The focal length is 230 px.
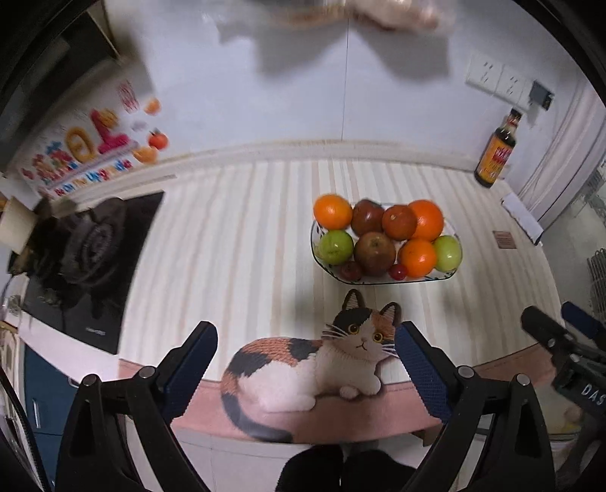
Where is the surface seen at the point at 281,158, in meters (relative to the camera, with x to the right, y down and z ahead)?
(-0.055, -0.235, 0.517)

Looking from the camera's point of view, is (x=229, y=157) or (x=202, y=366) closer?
(x=202, y=366)

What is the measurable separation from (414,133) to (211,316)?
0.574m

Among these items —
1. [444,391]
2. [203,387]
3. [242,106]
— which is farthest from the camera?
[242,106]

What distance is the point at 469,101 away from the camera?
339 millimetres

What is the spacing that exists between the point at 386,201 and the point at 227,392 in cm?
45.3

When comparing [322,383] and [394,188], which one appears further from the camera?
[394,188]

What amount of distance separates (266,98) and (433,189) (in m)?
0.421

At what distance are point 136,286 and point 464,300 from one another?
619 mm

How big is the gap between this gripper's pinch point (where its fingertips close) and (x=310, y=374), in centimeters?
21.4

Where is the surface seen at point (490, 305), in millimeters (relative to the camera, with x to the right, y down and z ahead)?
(349, 90, 327)

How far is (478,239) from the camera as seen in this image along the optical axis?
398mm

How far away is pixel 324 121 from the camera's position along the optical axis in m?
0.442

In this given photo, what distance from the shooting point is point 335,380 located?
0.964ft

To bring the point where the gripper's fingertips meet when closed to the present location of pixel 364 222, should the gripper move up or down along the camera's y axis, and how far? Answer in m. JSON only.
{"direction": "up", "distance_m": 0.089}

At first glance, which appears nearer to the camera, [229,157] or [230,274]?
[230,274]

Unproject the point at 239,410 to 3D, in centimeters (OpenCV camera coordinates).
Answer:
(-9.4, 22.1, 27.3)

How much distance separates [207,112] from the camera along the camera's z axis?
0.402 m

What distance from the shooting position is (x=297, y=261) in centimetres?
38.9

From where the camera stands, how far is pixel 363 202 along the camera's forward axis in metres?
0.361

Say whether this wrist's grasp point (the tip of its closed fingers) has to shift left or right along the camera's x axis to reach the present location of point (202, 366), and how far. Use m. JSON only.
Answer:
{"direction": "left", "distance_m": 0.047}

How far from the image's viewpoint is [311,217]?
0.435m

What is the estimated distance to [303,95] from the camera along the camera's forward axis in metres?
0.385

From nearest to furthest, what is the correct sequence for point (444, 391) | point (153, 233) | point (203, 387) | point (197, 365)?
point (444, 391)
point (197, 365)
point (203, 387)
point (153, 233)

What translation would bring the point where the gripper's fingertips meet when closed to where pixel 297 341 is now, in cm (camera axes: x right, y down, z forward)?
(-1.0, 8.8, 19.4)

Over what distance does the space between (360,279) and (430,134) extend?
41.0cm

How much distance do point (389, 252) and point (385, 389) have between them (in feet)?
0.658
